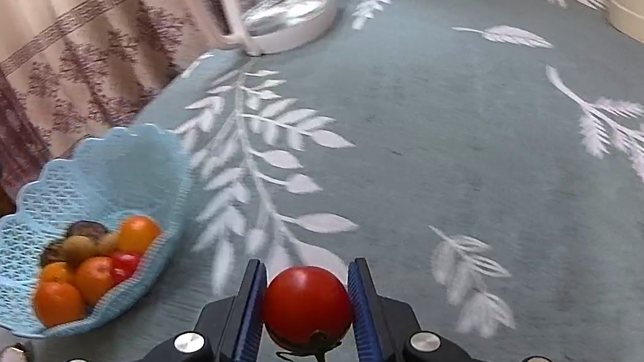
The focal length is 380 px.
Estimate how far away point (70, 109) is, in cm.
114.2
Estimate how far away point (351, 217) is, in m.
0.248
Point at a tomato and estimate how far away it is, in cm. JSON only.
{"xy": [305, 305], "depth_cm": 10.0}
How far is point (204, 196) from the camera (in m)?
0.315
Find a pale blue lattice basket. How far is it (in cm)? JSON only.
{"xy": [136, 171], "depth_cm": 33.5}
